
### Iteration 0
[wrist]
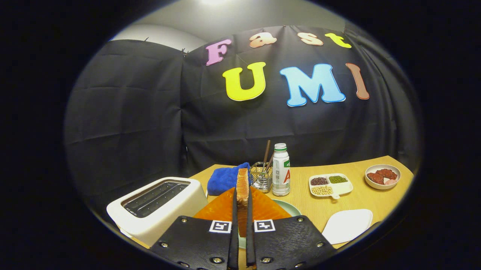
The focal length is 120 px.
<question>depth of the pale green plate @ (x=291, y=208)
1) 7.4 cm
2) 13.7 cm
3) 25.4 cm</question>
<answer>3</answer>
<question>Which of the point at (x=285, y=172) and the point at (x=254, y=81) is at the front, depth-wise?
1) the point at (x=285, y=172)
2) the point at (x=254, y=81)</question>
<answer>1</answer>
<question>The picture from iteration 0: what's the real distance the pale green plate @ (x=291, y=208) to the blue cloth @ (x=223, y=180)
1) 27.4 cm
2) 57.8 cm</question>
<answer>1</answer>
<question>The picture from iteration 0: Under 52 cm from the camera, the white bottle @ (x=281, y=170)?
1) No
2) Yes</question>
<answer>2</answer>

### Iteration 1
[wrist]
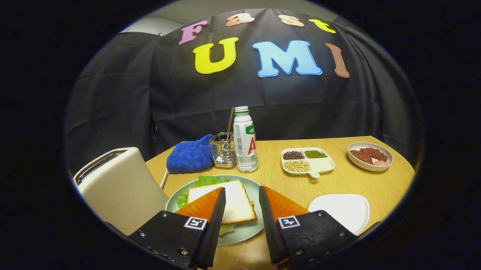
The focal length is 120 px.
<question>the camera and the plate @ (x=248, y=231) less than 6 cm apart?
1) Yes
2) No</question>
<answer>2</answer>
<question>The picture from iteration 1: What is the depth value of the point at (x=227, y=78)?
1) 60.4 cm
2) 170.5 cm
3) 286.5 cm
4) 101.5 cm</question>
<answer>1</answer>
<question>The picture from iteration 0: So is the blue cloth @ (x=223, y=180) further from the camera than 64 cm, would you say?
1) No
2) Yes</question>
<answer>1</answer>

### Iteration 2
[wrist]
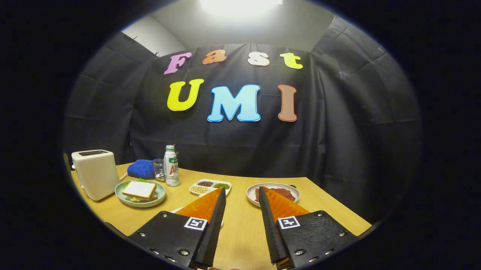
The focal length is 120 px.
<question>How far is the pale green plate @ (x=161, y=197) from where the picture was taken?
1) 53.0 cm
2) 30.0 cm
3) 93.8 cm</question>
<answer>2</answer>
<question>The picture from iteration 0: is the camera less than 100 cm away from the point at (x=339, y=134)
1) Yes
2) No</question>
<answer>1</answer>
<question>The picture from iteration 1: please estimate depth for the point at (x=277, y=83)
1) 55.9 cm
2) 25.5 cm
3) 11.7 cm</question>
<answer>1</answer>
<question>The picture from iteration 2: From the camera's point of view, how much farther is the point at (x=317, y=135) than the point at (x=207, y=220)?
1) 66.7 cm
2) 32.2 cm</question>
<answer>1</answer>
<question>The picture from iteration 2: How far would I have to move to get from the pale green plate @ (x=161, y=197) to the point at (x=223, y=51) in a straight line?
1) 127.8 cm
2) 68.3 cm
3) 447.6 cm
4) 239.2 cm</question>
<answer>1</answer>
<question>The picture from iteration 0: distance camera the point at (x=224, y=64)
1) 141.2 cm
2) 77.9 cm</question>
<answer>2</answer>
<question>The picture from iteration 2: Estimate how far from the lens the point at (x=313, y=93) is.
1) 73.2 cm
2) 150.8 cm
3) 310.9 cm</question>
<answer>1</answer>
